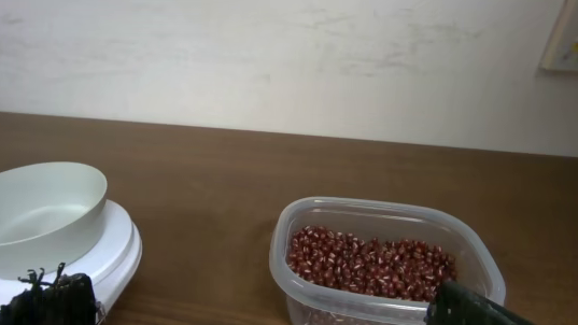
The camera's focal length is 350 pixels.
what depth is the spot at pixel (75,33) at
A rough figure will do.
About 0.58 meters from the camera.

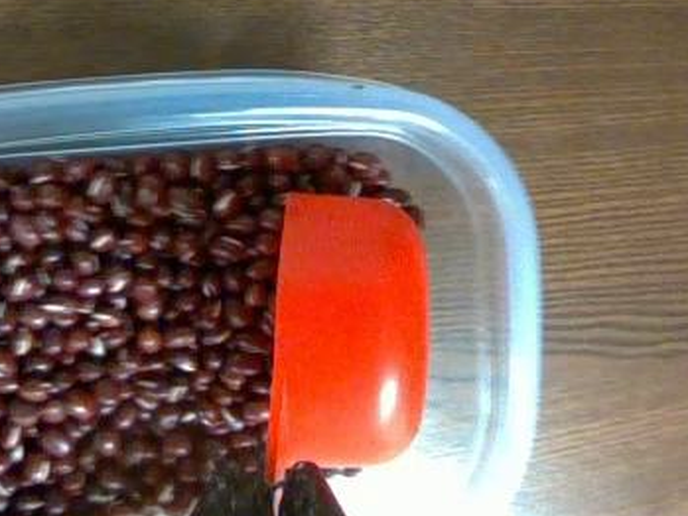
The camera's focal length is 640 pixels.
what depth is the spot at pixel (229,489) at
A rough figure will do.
About 0.08 meters from the camera.

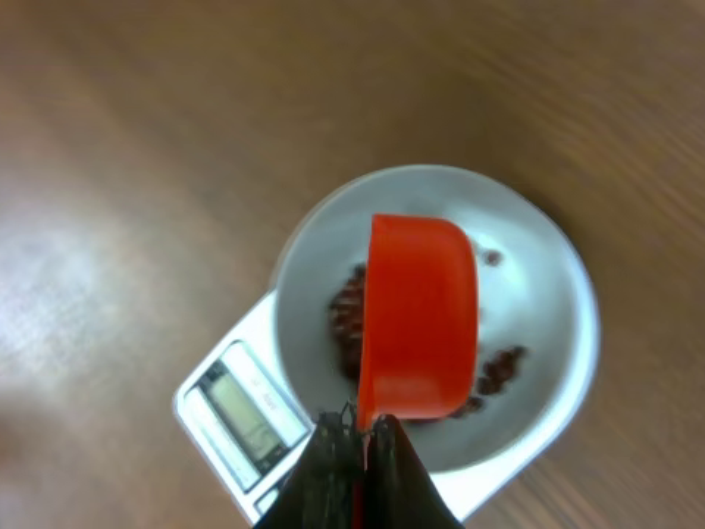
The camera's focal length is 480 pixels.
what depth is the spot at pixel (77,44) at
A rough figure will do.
About 0.38 meters from the camera.

